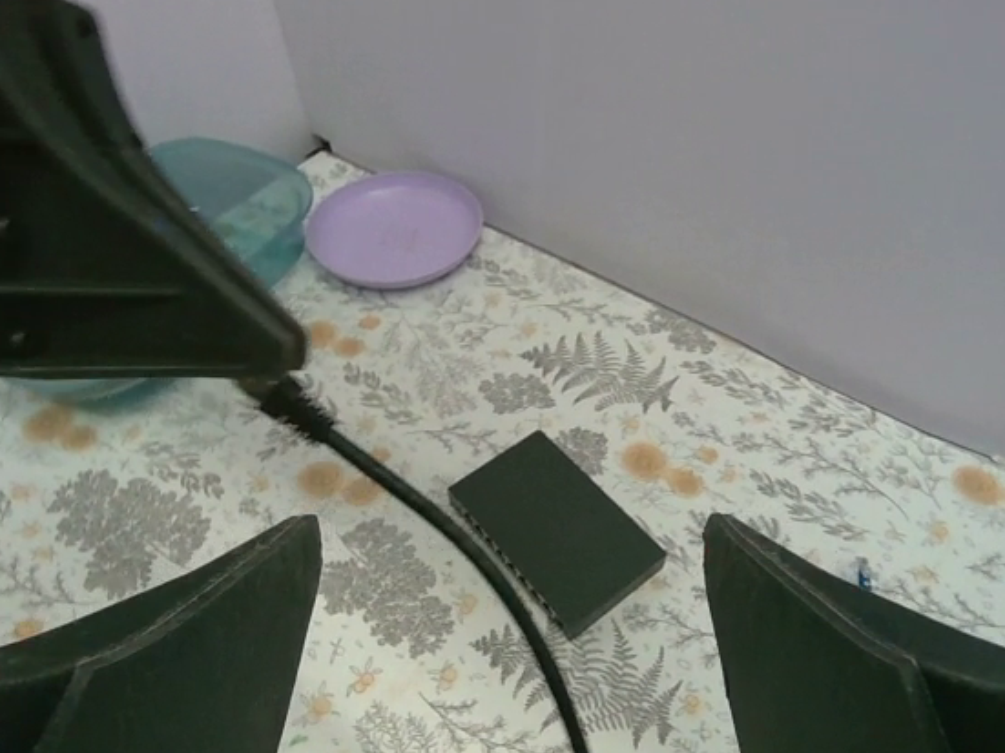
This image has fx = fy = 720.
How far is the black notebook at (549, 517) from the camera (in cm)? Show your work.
Actual span ≈ 15.9 cm
Edge pixels: (496, 457), (620, 598)
Span in pixels = √((620 - 496)² + (598 - 457)²) = 188 px
Distance = focal length × actual span / span in pixels = 720 × 15.9 / 188 = 60.9 cm
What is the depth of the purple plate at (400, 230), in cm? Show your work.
Actual span ≈ 20.0 cm
Edge pixels: (306, 243), (481, 218)
Span in pixels = √((481 - 306)² + (243 - 218)²) = 177 px
Distance = focal length × actual span / span in pixels = 720 × 20.0 / 177 = 81.4 cm
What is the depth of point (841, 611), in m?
0.094
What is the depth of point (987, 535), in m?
0.595
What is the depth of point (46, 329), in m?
0.199
